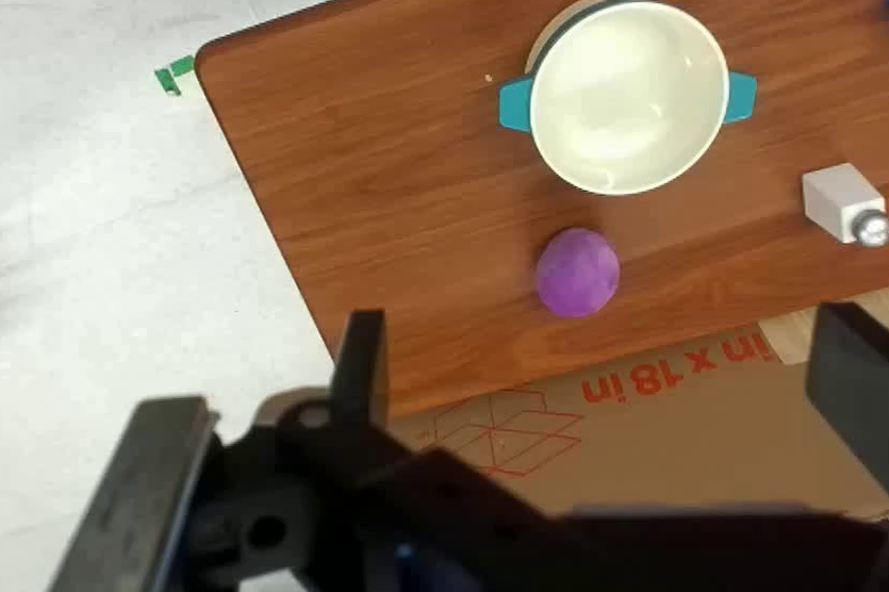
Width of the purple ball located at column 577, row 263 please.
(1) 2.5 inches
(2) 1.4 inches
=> 1
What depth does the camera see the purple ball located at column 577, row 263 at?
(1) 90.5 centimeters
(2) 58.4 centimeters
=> 2
